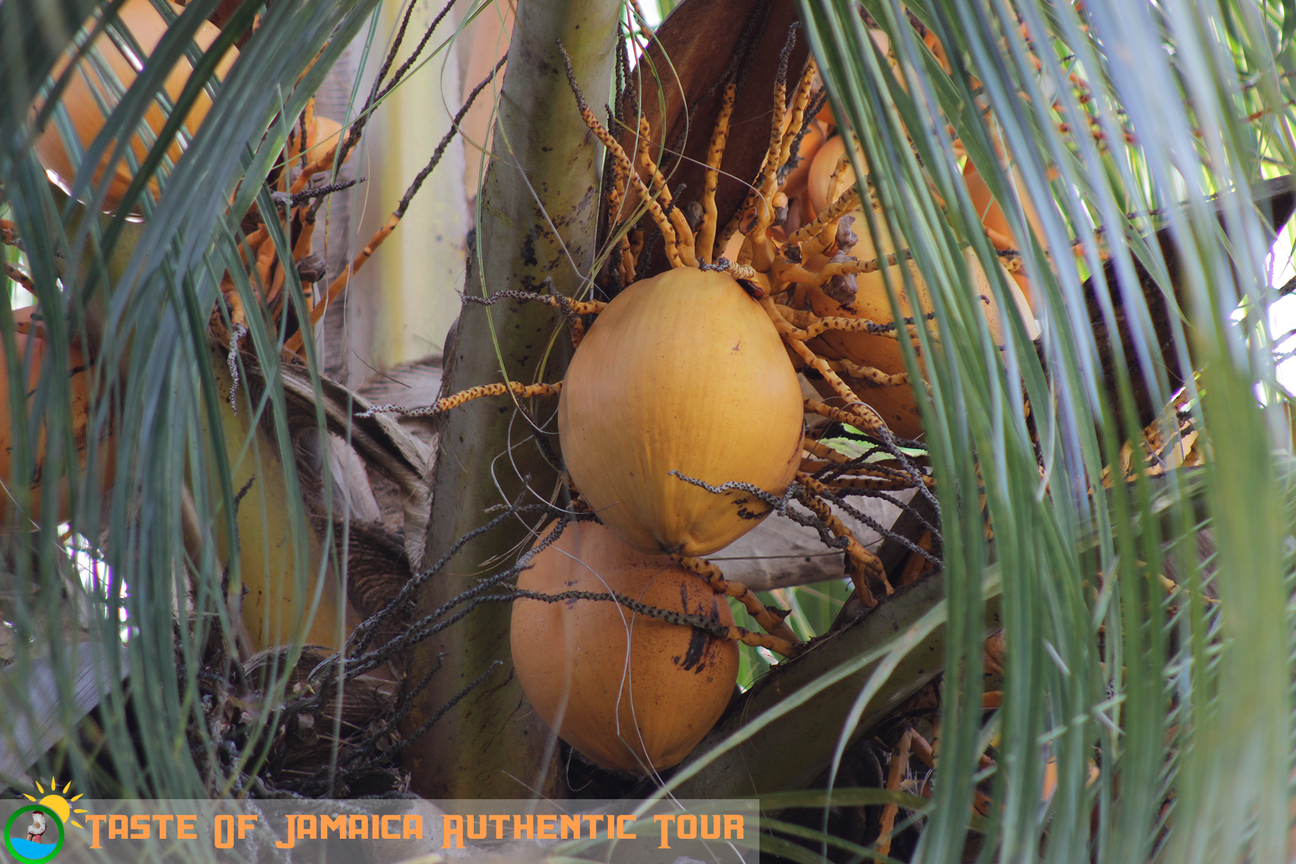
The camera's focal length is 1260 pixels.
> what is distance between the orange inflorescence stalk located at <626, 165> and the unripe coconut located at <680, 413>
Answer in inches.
Best guess: 8.4 inches.
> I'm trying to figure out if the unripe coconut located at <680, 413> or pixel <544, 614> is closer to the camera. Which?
The unripe coconut located at <680, 413>, by the look of it.
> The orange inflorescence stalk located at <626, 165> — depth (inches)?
Approximately 38.2 inches.
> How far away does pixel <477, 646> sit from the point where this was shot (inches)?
Looks like 46.6 inches.
